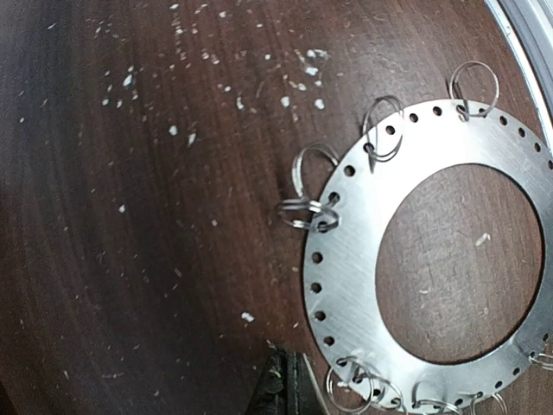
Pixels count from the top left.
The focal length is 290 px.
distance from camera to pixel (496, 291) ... 10.0cm.
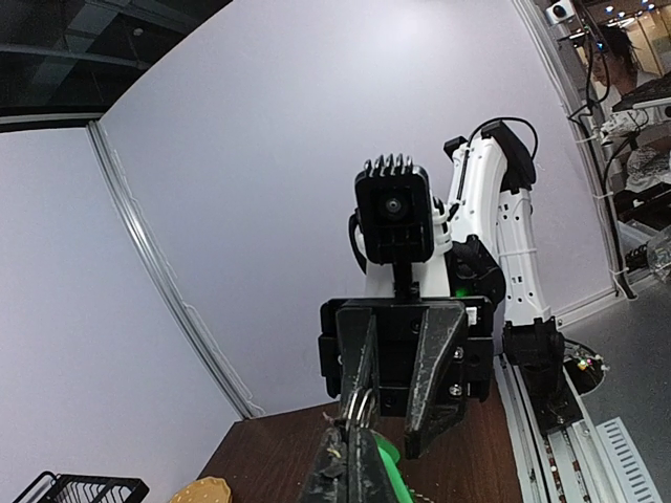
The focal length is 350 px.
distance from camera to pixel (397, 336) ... 18.7cm.
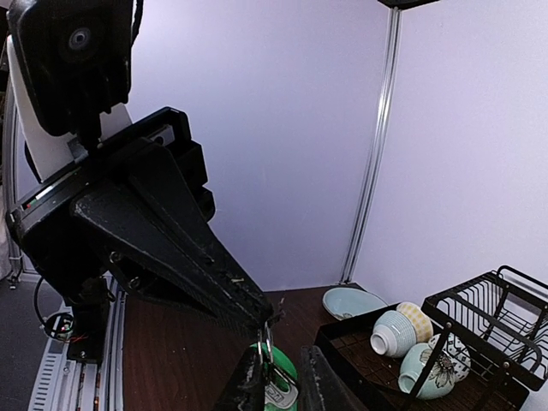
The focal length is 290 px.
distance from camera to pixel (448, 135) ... 64.0cm.
